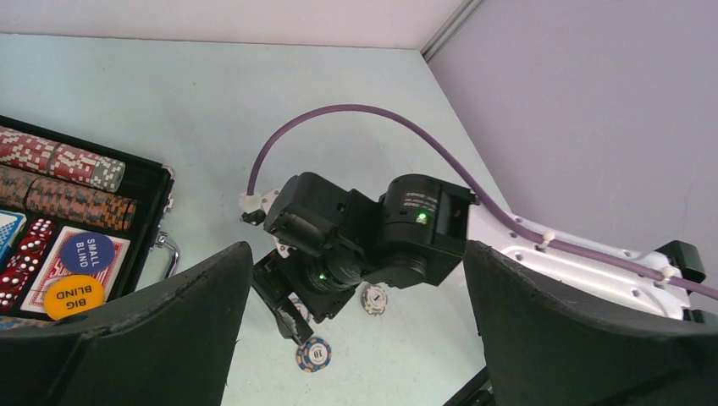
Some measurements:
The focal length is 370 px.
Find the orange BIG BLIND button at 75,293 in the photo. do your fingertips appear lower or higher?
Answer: Higher.
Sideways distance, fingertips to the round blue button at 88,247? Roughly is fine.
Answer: 29 cm left.
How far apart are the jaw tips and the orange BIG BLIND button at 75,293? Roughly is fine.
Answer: 37 cm.
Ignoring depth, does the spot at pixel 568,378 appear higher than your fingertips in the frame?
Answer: No.
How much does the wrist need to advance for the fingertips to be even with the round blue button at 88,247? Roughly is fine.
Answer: 13 cm.
